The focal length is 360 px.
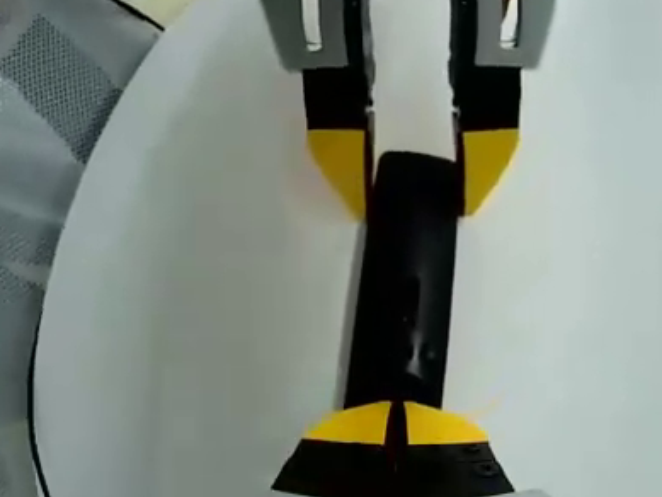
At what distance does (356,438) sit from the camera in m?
0.080

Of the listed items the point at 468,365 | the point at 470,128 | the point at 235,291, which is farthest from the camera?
the point at 235,291

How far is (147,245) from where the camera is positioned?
6.82 inches

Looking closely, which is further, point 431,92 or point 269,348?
point 431,92

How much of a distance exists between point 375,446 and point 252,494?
9.9 cm

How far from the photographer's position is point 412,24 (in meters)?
0.191

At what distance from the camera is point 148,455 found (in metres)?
0.144

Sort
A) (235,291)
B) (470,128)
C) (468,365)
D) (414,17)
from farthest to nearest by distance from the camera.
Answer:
(414,17)
(235,291)
(468,365)
(470,128)

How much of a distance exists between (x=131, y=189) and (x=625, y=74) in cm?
32.8

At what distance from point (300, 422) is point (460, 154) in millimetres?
126

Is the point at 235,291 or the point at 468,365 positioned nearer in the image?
the point at 468,365

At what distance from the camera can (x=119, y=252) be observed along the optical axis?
175 millimetres

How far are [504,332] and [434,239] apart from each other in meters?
0.052

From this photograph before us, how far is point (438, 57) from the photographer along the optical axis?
7.13 inches

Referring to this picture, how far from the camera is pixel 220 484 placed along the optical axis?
0.137 m

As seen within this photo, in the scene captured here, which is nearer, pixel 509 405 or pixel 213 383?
pixel 509 405

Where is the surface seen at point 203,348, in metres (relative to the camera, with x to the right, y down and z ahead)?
(-0.060, 0.046, 0.155)

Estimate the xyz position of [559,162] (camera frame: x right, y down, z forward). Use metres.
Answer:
(0.116, -0.044, 0.153)

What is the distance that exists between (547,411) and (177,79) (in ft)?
0.916

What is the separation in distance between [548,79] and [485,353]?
0.163m

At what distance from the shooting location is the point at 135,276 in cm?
17.0

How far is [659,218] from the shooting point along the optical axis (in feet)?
0.445

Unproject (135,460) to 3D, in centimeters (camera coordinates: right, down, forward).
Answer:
(-10.7, 11.0, 14.4)
